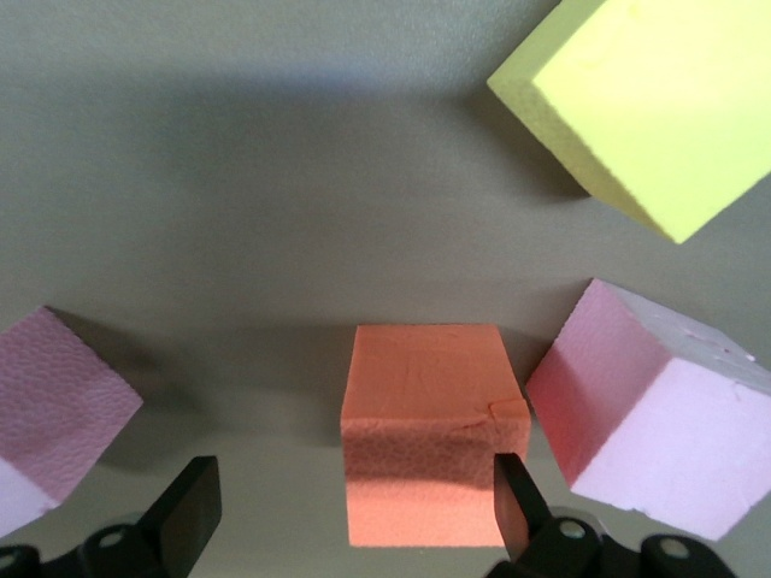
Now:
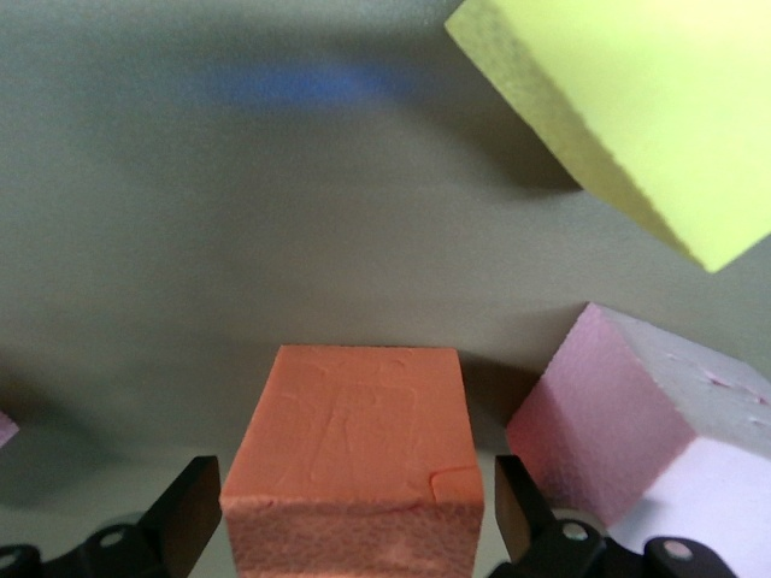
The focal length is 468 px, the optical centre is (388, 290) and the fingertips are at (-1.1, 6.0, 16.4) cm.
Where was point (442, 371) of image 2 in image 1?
[487, 339]
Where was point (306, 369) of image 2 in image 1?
[381, 340]
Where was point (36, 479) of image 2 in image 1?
[152, 446]
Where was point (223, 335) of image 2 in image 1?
[310, 319]
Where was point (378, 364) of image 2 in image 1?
[437, 336]
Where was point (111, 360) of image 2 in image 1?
[219, 341]
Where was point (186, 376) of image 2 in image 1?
[278, 352]
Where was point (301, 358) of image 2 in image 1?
[376, 333]
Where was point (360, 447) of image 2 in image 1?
[434, 389]
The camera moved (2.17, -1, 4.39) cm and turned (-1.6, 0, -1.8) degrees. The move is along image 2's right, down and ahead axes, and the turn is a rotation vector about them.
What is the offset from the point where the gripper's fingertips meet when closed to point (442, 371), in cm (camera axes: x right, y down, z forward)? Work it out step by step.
Match in image 1: (487, 339)
Lens distortion: small
Without the rotation = (487, 339) rotated by (1.6, 0, 1.8) degrees = (485, 329)
Shift in x = 485 - 442 = 43 px
Pixels from centre = 485 - 388 = 97 px
Depth = (focal length * move right - pixels from centre * move ahead) / shift = (468 * 2.17 - 97 * 4.39) / 43 = (1015.56 - 425.83) / 43 = 589.73 / 43 = 13.7 cm
Right of the camera = (x - centre x) * depth / focal length = (442 - 388) * 13.7 / 468 = 1.6 cm
Down from the camera = (y - centre y) * depth / focal length = (371 - 290) * 13.7 / 468 = 2.4 cm
From the fingertips = (right, down, depth) - fingertips = (1.6, 2.4, 13.7) - (-1.1, 6.0, 16.4) = (2.7, -3.6, -2.7) cm
Is that point where the fingertips would close? no
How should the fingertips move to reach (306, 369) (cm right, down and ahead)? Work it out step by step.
Match in image 1: (381, 340)
Lens distortion: small
Without the rotation = (381, 340) rotated by (1.6, 0, 1.8) degrees = (380, 327)
Shift in x = 380 - 306 = 74 px
Pixels from centre = 380 - 388 = -8 px
Depth = (focal length * move right - pixels from centre * move ahead) / shift = (468 * 2.17 - (-8) * 4.39) / 74 = (1015.56 - (-35.12)) / 74 = 1050.68 / 74 = 14.2 cm
Right of the camera = (x - centre x) * depth / focal length = (306 - 388) * 14.2 / 468 = -2.5 cm
Down from the camera = (y - centre y) * depth / focal length = (369 - 290) * 14.2 / 468 = 2.4 cm
From the fingertips = (right, down, depth) - fingertips = (-2.5, 2.4, 14.2) - (-1.1, 6.0, 16.4) = (-1.4, -3.6, -2.2) cm
Is that point where the fingertips would close? no
